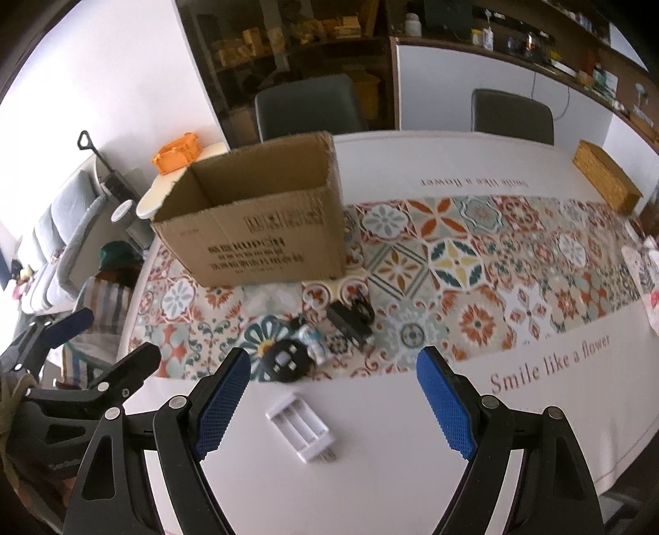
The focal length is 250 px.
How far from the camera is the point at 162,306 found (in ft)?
1.239

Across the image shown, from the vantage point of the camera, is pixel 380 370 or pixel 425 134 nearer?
pixel 380 370

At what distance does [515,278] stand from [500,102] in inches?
24.18

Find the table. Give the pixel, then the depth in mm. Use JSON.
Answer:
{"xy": [412, 453], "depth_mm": 223}

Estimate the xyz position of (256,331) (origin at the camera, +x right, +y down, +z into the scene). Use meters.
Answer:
(-0.104, 0.066, 0.329)

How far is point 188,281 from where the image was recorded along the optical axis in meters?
0.397

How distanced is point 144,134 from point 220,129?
80.6 centimetres

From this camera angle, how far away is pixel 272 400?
0.277 meters

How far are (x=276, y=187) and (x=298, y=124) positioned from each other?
0.592 metres

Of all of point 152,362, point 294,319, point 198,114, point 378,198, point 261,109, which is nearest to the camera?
point 152,362

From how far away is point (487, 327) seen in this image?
284 millimetres

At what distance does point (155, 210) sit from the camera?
1050mm

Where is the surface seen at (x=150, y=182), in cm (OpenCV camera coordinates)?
(-141.9, -78.5, 148.0)

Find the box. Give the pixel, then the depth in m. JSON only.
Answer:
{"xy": [264, 231], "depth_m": 0.268}

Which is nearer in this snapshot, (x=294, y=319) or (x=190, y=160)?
(x=294, y=319)

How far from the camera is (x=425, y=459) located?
21.6 centimetres

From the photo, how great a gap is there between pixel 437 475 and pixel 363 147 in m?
0.643

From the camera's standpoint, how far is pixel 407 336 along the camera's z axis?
29.7 centimetres

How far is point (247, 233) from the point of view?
271 millimetres
